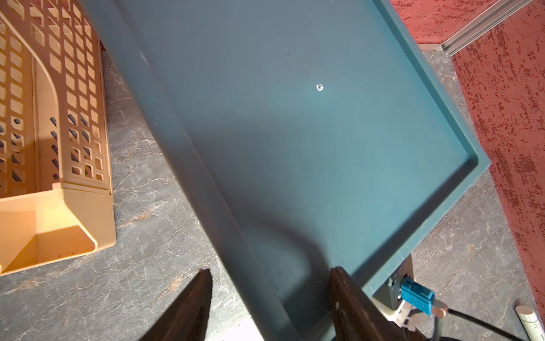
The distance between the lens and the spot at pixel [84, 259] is 250 mm.
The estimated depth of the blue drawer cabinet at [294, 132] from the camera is 109 mm.
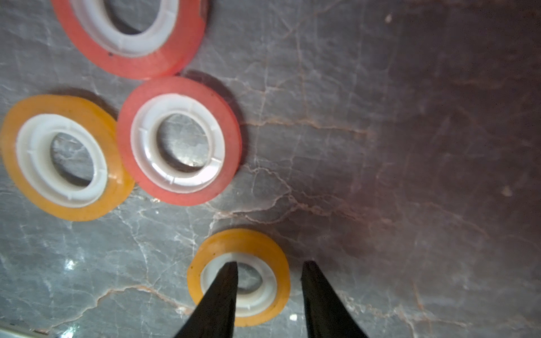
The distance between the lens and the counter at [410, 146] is 86 mm.
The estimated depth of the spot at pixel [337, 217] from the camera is 96 mm.
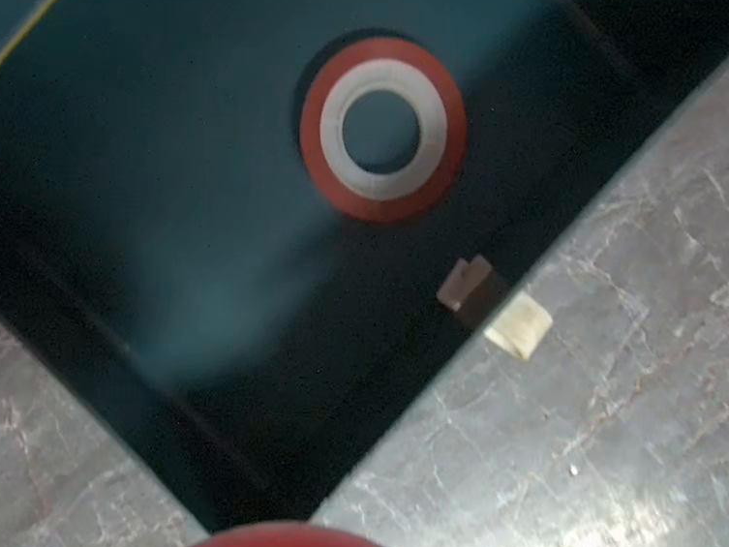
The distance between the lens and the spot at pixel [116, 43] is 208 mm.
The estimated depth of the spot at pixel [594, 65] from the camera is 227 mm.
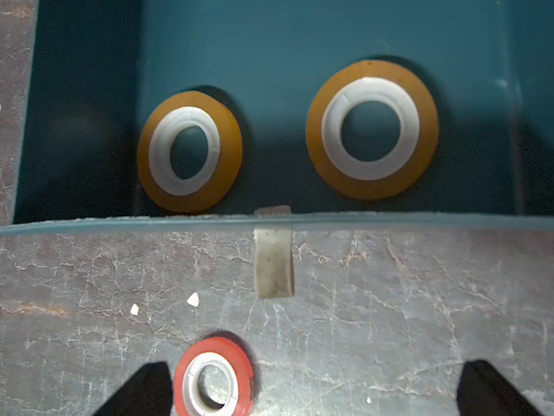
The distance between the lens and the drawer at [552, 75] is 101 mm.
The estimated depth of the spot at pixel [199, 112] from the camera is 179 mm.
